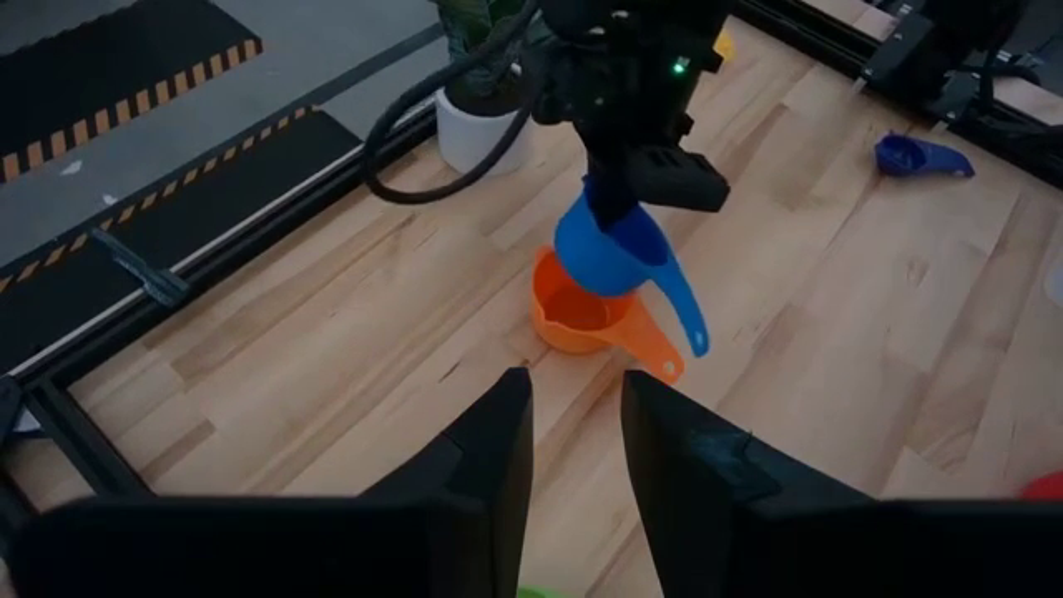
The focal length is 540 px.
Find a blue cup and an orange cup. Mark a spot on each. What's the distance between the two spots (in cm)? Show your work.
Blue cup: at (615, 258), depth ≈ 35.0 cm
Orange cup: at (585, 323), depth ≈ 43.3 cm
Difference in the image plane ≈ 4.6 cm
Depth difference = 43.3 − 35.0 = 8.3 cm
Straight-line distance = √(difference in the image plane² + depth difference²) = √(4.6² + 8.3²) = 9.5 cm
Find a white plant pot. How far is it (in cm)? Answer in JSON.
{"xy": [470, 133], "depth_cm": 49.9}
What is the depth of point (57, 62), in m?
1.695
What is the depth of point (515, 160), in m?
0.546
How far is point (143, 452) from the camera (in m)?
0.388
